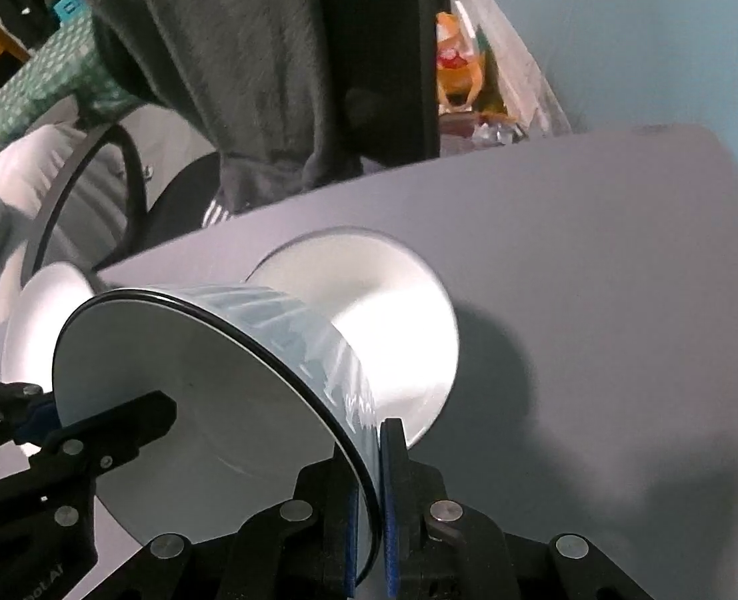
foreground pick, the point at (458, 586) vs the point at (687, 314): The point at (458, 586).
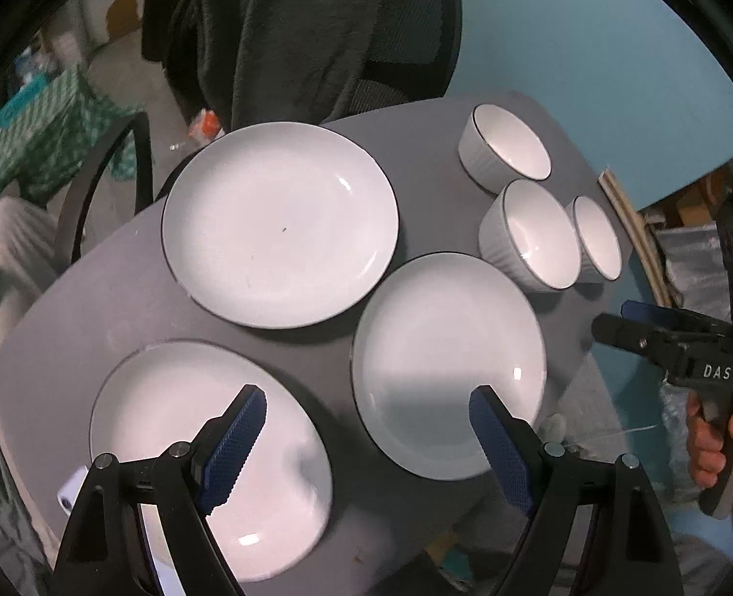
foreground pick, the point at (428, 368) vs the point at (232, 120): The point at (428, 368).
